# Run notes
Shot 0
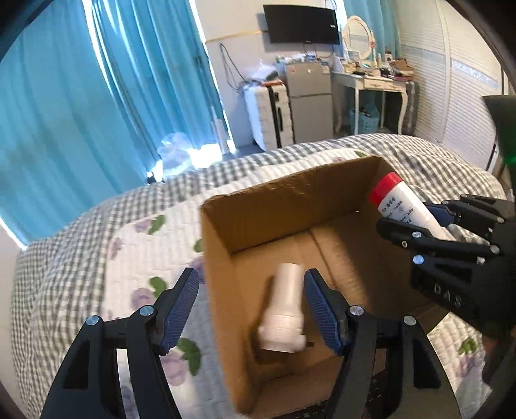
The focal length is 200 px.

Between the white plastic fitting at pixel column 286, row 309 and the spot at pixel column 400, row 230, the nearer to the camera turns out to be the spot at pixel column 400, row 230.
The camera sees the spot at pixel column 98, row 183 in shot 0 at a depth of 100.7 cm.
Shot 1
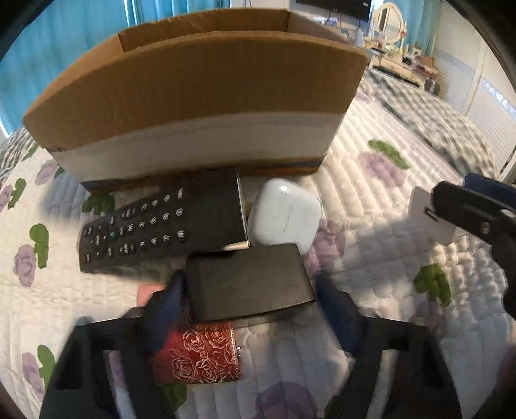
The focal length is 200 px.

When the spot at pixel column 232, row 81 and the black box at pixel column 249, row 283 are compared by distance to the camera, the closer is the spot at pixel column 232, row 81.
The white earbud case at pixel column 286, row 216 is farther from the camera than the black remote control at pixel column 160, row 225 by 2.3 cm.
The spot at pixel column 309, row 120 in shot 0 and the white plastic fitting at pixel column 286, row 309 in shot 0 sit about 169.2 cm from each other.
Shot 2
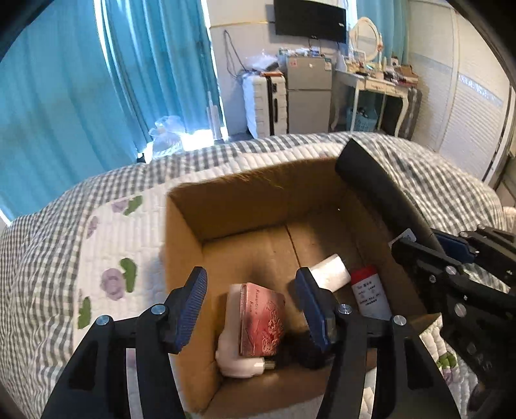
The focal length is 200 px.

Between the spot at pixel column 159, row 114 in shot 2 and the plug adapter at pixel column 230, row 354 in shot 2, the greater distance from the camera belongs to the spot at pixel column 159, row 114 in shot 2.
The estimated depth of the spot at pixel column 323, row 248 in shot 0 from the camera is 25.4 cm.
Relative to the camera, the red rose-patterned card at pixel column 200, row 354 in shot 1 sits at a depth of 10.0 cm.
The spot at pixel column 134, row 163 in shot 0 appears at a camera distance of 159.7 cm.
